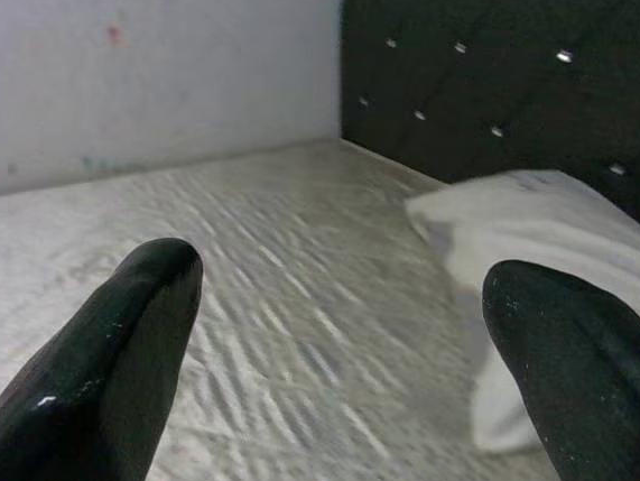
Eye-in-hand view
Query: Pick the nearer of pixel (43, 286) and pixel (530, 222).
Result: pixel (530, 222)
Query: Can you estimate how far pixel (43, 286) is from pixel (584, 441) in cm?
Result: ~92.5 centimeters
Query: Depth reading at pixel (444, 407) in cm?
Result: ~56.8 centimeters
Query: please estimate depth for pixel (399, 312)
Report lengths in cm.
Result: ~74.5 centimeters
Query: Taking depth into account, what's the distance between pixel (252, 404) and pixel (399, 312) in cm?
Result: ~28.8 centimeters
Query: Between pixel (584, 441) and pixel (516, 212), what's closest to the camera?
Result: pixel (584, 441)
